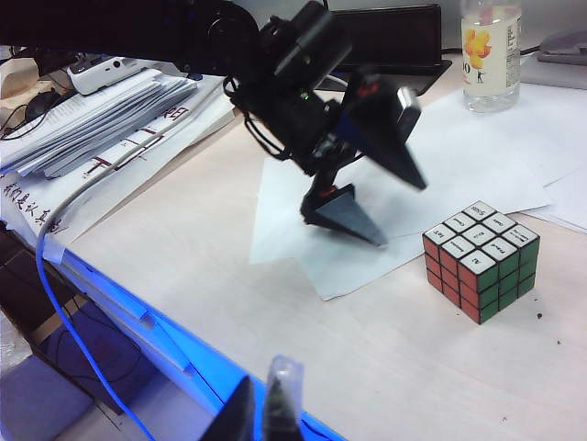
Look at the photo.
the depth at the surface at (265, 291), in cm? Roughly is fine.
It's roughly 41 cm from the lens.

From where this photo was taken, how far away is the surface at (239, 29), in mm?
About 344 mm from the camera.

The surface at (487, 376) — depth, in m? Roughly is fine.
The camera is 0.29 m from the surface at (487, 376).

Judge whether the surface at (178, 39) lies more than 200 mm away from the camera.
yes

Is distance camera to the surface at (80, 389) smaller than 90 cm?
no

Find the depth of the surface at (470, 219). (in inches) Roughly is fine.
That's 13 in.

